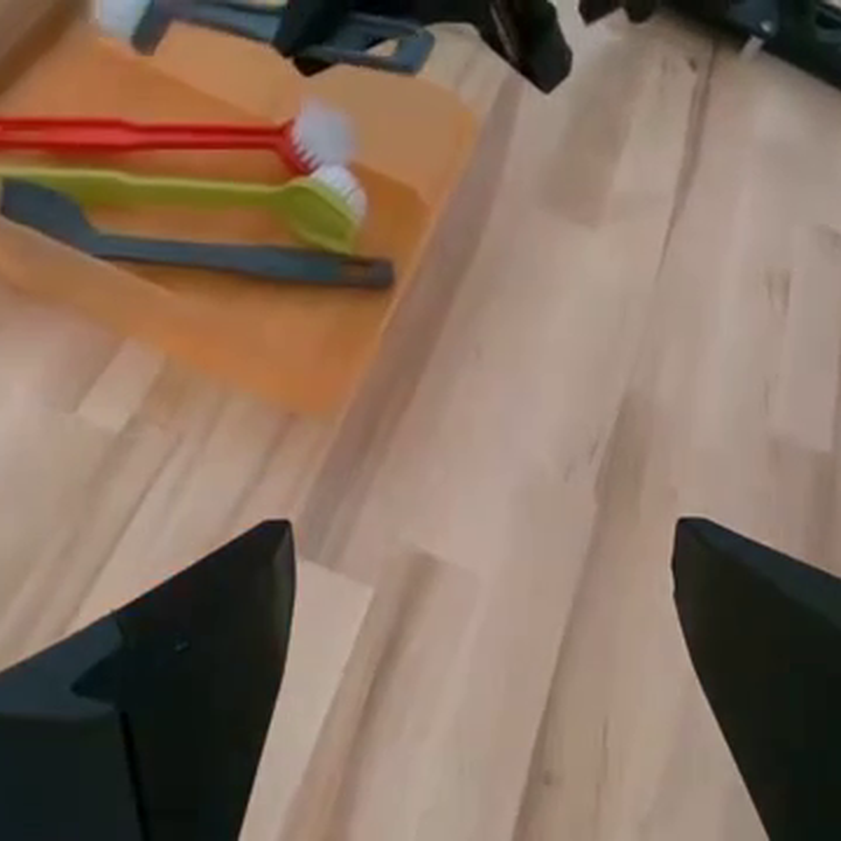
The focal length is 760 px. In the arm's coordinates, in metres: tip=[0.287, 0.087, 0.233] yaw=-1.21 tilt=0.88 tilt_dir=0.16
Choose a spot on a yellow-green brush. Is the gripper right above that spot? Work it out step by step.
Yellow-green brush: at (318, 202)
Going straight down, the gripper lands at: (317, 749)
Offset right in the picture: about -0.020 m
Offset up in the picture: about 0.259 m
Picture right, in the arm's axes = (cos(yaw), sin(yaw)) = (cos(-1.21), sin(-1.21)) = (0.353, -0.936)
Picture up, in the arm's axes = (-sin(yaw), cos(yaw)) = (0.936, 0.353)
Move = offset right * picture right + offset up * picture up = -0.020 * (0.353, -0.936) + 0.259 * (0.936, 0.353) = (0.235, 0.110) m
New position = tip + move = (0.287, 0.087) + (0.235, 0.110) = (0.522, 0.197) m
Distance to move = sqrt(0.235^2 + 0.110^2) = 0.259 m
Lined up (within 0.02 m)? 0.259 >= 0.02, so no
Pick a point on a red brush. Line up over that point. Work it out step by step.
Red brush: at (309, 141)
Going straight down, the gripper lands at: (317, 749)
Offset right in the picture: about -0.029 m
Offset up in the picture: about 0.298 m
Picture right, in the arm's axes = (cos(yaw), sin(yaw)) = (cos(-1.21), sin(-1.21)) = (0.353, -0.936)
Picture up, in the arm's axes = (-sin(yaw), cos(yaw)) = (0.936, 0.353)
Move = offset right * picture right + offset up * picture up = -0.029 * (0.353, -0.936) + 0.298 * (0.936, 0.353) = (0.269, 0.132) m
New position = tip + move = (0.287, 0.087) + (0.269, 0.132) = (0.556, 0.219) m
Distance to move = sqrt(0.269^2 + 0.132^2) = 0.300 m
Lined up before the move (within 0.02 m)? 0.300 >= 0.02, so no
